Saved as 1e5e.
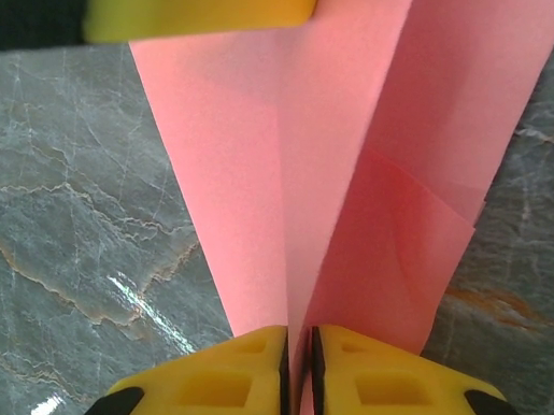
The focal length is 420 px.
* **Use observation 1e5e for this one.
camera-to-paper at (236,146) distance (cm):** 9.9
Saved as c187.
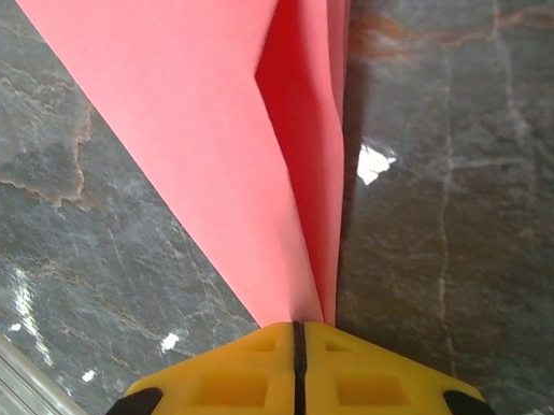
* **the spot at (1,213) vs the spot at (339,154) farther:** spot at (1,213)
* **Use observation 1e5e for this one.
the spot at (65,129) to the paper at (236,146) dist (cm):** 6.3
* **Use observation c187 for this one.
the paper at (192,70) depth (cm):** 7.7
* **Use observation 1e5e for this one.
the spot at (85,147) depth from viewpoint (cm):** 12.6
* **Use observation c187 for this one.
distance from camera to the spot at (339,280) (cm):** 8.2
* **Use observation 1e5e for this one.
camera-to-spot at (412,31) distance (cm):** 7.5
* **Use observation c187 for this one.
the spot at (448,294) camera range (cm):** 7.0
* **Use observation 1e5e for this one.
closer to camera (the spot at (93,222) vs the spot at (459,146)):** spot at (459,146)
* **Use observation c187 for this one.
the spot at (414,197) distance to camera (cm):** 6.6
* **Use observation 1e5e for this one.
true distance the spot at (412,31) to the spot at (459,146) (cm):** 2.3
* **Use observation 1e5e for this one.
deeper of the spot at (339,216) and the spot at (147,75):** spot at (147,75)
